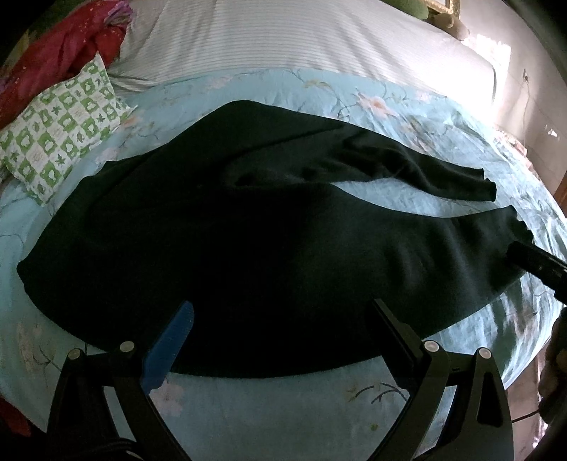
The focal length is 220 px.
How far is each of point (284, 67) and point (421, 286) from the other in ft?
2.01

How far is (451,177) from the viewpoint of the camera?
251 mm

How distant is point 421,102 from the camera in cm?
46.4

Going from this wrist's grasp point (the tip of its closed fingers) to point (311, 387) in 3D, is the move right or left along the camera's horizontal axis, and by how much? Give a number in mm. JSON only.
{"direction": "right", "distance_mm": 23}

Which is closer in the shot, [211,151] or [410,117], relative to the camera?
[211,151]

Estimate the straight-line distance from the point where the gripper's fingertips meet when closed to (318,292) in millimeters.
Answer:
43

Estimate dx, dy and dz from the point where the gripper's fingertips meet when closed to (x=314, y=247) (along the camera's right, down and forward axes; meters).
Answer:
(0.029, -0.027, 0.047)

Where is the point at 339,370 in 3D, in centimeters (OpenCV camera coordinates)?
(4.2, 9.3, 13.0)

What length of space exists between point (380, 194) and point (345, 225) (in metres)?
0.09

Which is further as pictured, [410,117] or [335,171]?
[410,117]

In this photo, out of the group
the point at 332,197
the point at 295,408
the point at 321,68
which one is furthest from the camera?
the point at 321,68

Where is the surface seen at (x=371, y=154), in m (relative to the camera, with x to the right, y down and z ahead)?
(0.129, -0.118, 0.273)

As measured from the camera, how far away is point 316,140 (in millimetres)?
276

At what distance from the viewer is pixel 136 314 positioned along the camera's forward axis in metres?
0.15

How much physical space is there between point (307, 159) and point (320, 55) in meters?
0.46

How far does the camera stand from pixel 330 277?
16.8 centimetres

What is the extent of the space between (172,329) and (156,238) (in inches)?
5.25

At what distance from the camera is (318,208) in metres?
0.19

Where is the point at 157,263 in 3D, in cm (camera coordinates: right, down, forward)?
(-11.0, 2.3, 17.6)

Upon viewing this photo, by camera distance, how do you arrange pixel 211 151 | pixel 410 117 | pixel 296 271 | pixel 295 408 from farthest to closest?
pixel 410 117
pixel 211 151
pixel 296 271
pixel 295 408

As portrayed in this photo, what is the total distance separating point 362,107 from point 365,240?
1.263ft

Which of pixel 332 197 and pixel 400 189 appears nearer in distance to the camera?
pixel 332 197

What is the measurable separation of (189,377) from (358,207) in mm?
212

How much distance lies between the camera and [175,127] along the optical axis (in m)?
0.35

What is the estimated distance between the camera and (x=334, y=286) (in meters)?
0.17

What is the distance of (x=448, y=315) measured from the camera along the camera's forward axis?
0.15 metres

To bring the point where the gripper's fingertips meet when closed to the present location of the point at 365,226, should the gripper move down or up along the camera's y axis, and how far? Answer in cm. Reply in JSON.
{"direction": "up", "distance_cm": 4.6}
